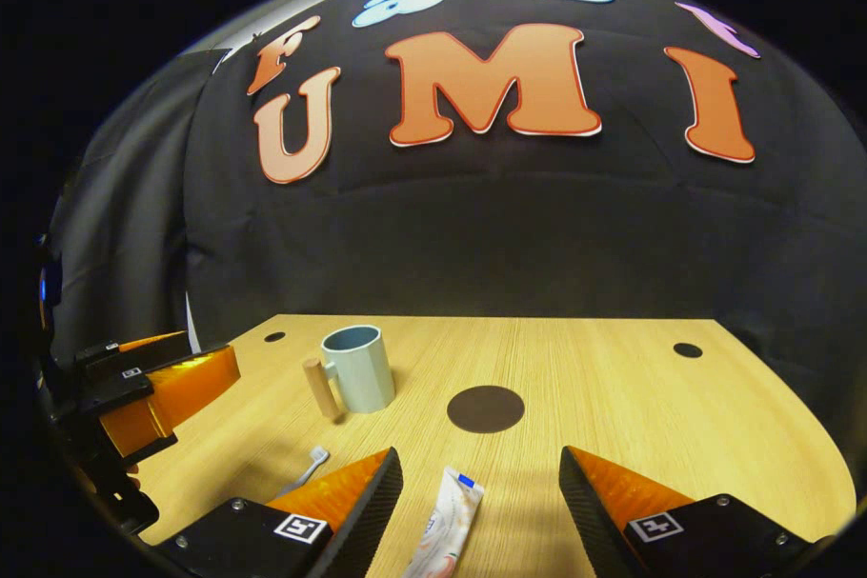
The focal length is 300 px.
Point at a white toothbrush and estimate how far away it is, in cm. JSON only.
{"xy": [319, 455], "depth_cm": 26.5}
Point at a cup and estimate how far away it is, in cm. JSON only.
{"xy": [357, 360], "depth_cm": 31.3}
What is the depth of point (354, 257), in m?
0.597
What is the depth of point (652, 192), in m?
0.397
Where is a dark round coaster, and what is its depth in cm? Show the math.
Pixel: (485, 408)
Edges: (447, 409), (524, 409)
Size in pixels = 524 − 447 = 77 px
Actual size ≈ 9.0 cm
Depth = focal length × actual size ÷ size in pixels = 300 × 9.0 ÷ 77 = 35.1 cm
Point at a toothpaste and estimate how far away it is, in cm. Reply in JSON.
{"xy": [442, 538], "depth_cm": 17.5}
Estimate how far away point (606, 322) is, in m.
0.544
